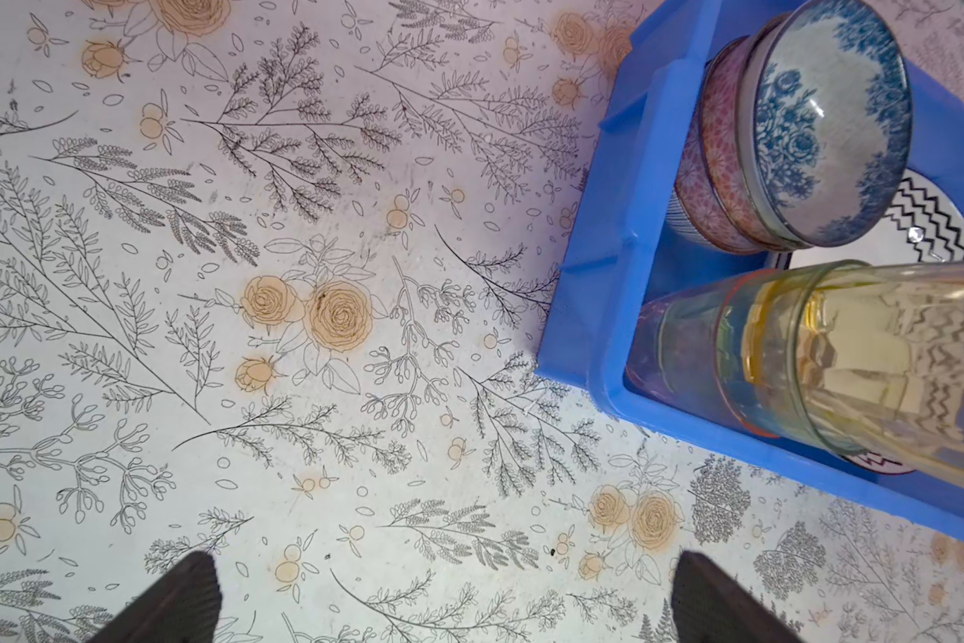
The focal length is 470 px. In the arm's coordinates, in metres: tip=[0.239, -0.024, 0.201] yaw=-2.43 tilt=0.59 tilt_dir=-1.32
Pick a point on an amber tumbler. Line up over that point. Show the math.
Amber tumbler: pixel (889, 378)
Going straight down, the gripper lands at: (348, 419)
Offset right in the image ~ 0.178 m
Offset up in the image ~ 0.032 m
Image right, in the arm's axes = (cos(yaw), sin(yaw)) = (cos(-2.43), sin(-2.43)) = (-0.757, -0.653)
Image up, in the arm's axes = (-sin(yaw), cos(yaw)) = (0.653, -0.757)
Move = offset right * image right + offset up * image up = 0.178 * (-0.757, -0.653) + 0.032 * (0.653, -0.757) = (-0.114, -0.140) m
Target = tip + move = (0.239, -0.024) + (-0.114, -0.140) = (0.125, -0.164) m
Length of the move = sqrt((-0.114)**2 + (-0.140)**2) = 0.181 m
Lined up to begin with (within 0.02 m)? 0.181 >= 0.02, so no
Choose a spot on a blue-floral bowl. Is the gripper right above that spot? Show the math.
Blue-floral bowl: pixel (817, 121)
Going straight down, the gripper lands at: (348, 419)
Offset right in the image ~ 0.269 m
Offset up in the image ~ 0.168 m
Image right, in the arm's axes = (cos(yaw), sin(yaw)) = (cos(-2.43), sin(-2.43)) = (-0.757, -0.653)
Image up, in the arm's axes = (-sin(yaw), cos(yaw)) = (0.653, -0.757)
Move = offset right * image right + offset up * image up = 0.269 * (-0.757, -0.653) + 0.168 * (0.653, -0.757) = (-0.094, -0.303) m
Target = tip + move = (0.239, -0.024) + (-0.094, -0.303) = (0.145, -0.327) m
Length of the move = sqrt((-0.094)**2 + (-0.303)**2) = 0.317 m
Lined up (within 0.02 m)? 0.317 >= 0.02, so no
